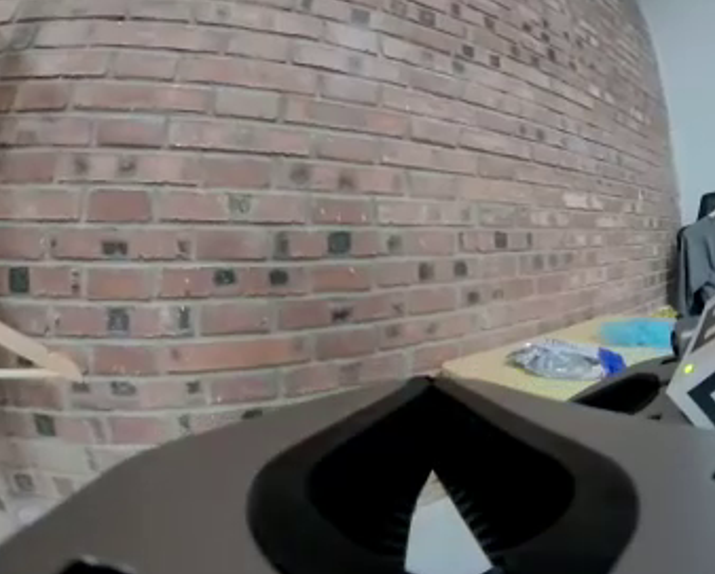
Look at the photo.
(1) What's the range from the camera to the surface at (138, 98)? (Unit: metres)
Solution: The camera is 0.426 metres from the surface at (138, 98).
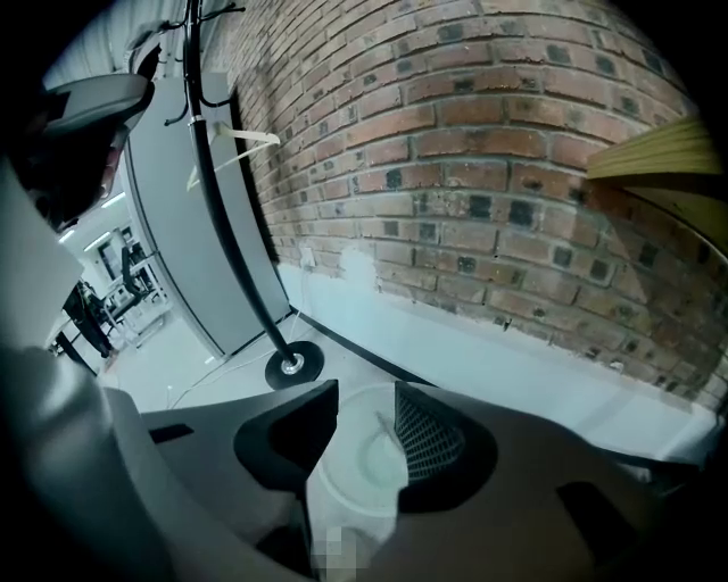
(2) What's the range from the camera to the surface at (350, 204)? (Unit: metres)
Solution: The camera is 0.444 metres from the surface at (350, 204).
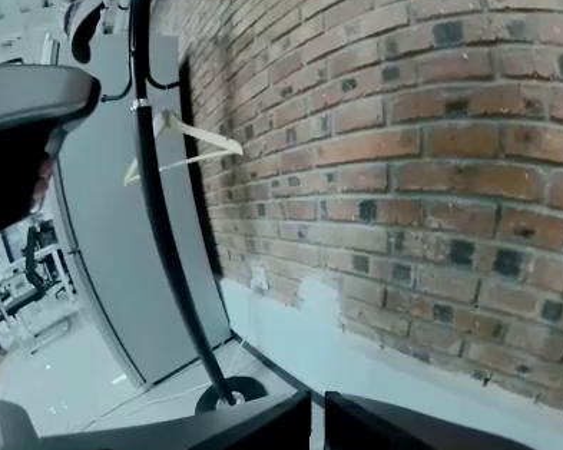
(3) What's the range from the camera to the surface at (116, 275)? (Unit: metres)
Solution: The camera is 0.748 metres from the surface at (116, 275).
